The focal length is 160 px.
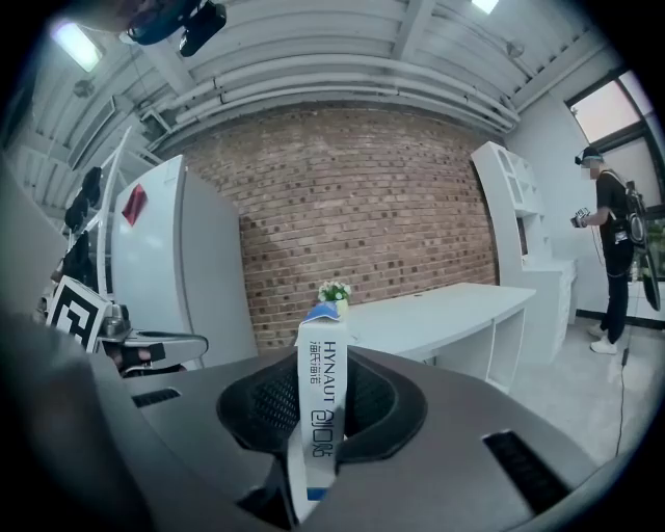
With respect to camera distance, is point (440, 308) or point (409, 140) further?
point (409, 140)

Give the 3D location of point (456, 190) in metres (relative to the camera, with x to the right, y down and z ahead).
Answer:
(1.058, -0.646, 1.042)

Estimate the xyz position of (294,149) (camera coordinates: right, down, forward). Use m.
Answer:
(-0.265, -0.861, 0.975)

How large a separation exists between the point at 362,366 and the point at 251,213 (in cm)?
112.2

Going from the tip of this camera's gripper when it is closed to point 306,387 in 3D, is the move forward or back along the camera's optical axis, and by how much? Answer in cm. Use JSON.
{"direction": "back", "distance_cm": 2.7}

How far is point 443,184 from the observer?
1.035 m

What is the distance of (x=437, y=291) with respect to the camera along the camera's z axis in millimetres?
931

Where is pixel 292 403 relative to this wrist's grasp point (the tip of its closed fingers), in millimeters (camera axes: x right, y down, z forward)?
(-17, 32, -29)

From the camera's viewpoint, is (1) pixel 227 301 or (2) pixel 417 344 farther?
(1) pixel 227 301

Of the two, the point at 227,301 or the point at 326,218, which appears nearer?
the point at 227,301

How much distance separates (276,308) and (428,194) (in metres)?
1.369

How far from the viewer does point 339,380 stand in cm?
8.1

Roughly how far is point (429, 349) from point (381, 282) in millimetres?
624

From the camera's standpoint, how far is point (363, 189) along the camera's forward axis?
1002mm

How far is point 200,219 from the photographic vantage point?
0.528 meters

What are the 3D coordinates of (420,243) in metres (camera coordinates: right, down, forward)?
(0.633, -0.167, 1.023)

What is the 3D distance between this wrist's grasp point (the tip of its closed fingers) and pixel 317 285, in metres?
0.888

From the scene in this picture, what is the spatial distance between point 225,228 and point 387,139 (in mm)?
1317

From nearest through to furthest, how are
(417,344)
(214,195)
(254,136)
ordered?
(417,344) → (214,195) → (254,136)

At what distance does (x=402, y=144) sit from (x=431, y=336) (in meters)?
1.368

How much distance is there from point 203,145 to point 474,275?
2.567 m

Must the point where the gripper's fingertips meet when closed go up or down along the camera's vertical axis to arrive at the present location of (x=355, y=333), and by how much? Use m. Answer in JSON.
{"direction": "down", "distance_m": 0.204}

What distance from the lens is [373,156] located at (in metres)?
1.006

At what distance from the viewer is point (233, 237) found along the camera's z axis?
2.665 ft

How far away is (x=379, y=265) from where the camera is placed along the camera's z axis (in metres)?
1.008

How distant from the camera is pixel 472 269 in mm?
1048

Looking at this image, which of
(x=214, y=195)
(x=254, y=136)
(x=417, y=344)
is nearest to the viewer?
(x=417, y=344)
